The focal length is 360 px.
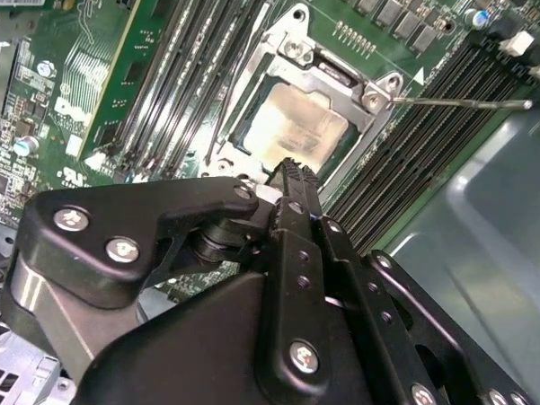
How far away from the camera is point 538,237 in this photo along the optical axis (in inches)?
5.72

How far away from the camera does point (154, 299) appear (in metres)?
0.264

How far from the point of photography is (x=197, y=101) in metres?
0.178

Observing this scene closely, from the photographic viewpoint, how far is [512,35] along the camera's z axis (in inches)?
5.97

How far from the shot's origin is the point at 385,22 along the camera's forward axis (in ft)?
0.514

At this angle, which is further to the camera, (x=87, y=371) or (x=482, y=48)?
(x=482, y=48)

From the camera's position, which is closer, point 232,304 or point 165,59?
point 232,304

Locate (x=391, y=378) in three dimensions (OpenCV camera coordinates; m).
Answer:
(0.023, 0.033, 0.067)

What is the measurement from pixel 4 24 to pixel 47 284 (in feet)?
0.368

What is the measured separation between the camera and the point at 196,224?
0.105 m

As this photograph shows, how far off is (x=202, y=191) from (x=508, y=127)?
0.170 metres

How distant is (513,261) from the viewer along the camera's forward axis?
5.88 inches

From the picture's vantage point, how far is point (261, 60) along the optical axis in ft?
0.554

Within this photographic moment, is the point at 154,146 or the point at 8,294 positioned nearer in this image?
the point at 8,294

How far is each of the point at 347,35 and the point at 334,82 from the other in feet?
0.070

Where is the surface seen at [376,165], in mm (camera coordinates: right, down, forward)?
(59, -20, 196)

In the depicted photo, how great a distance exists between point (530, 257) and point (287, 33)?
0.140m
